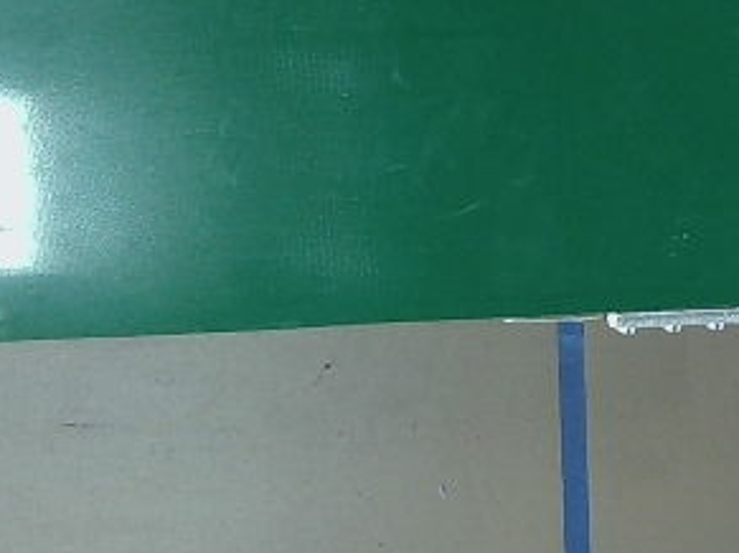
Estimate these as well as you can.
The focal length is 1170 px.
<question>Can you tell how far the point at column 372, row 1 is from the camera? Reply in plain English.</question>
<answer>I'd estimate 35 centimeters.</answer>
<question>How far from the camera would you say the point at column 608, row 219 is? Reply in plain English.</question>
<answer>36 centimeters from the camera.</answer>
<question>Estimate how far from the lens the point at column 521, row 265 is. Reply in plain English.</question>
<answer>36 centimeters.</answer>
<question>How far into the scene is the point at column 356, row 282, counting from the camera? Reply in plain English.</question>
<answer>Looks like 37 centimeters.</answer>
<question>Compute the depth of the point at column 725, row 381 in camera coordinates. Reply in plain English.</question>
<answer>About 44 centimeters.</answer>
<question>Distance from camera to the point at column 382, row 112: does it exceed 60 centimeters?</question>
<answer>no</answer>
